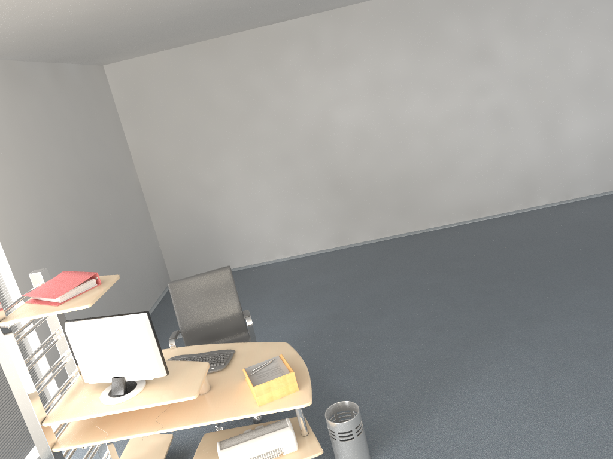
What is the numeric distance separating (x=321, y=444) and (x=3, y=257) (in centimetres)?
276

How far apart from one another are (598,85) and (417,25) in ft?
7.77

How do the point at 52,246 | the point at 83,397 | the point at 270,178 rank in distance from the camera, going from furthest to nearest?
the point at 270,178 → the point at 52,246 → the point at 83,397

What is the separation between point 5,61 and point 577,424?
5147 mm

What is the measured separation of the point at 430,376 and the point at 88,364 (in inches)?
93.1

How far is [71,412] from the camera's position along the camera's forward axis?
9.12 feet

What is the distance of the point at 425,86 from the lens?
6609 mm

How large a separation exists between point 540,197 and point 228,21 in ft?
14.7

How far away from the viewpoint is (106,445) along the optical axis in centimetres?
332

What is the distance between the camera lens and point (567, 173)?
6.86 meters

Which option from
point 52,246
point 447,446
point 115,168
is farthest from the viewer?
point 115,168

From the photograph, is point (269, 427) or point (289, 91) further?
point (289, 91)

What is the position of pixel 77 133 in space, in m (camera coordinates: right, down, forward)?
(-2.42, -1.01, 5.61)

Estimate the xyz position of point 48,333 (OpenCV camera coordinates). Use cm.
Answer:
(-213, 86, 439)

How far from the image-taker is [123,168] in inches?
260

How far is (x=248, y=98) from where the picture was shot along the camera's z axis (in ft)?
22.0

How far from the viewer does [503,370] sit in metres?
3.79

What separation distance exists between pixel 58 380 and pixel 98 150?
2710mm

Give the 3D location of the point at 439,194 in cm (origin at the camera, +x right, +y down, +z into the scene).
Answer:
(175, -46, 698)

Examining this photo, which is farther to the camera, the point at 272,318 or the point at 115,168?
the point at 115,168

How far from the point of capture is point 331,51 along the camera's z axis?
21.4ft

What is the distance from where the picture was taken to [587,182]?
6.89 meters

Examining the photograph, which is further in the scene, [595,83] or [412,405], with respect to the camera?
[595,83]
